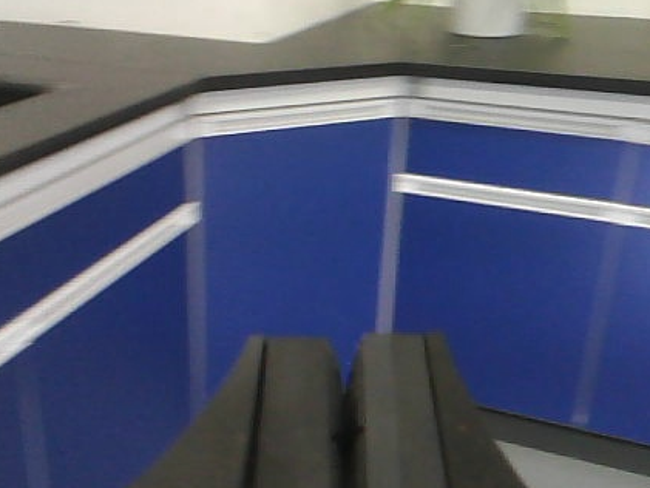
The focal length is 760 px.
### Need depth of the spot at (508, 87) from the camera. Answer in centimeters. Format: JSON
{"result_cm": 122.0}

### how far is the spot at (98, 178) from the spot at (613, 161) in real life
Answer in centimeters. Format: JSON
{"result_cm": 80.5}

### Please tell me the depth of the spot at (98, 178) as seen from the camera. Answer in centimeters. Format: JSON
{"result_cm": 95.6}

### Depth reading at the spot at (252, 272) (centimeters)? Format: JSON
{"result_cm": 126.5}

